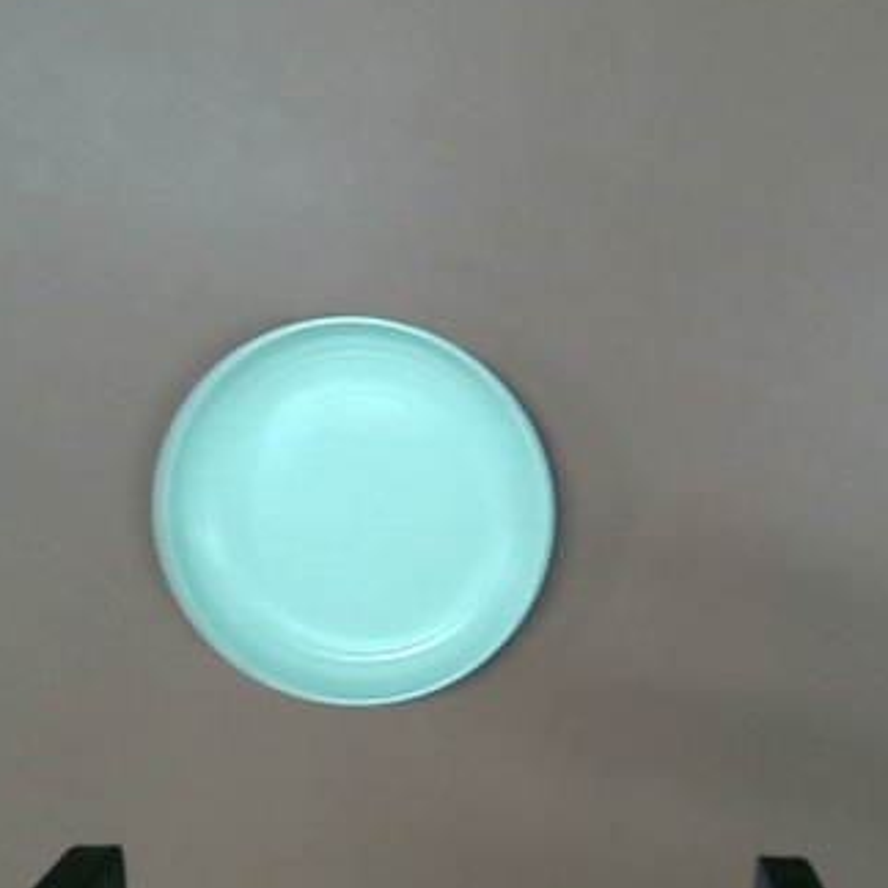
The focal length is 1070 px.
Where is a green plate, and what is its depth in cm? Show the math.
Pixel: (350, 490)
Opposite edges: (155, 509), (553, 509)
Size in the image = 553 − 155 = 398 px
True size ≈ 20.1 cm
Distance from the camera = focal length × true size ÷ size in the image = 1070 × 20.1 ÷ 398 = 54.0 cm
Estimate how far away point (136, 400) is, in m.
0.55
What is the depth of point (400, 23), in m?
0.52
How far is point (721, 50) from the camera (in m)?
0.53
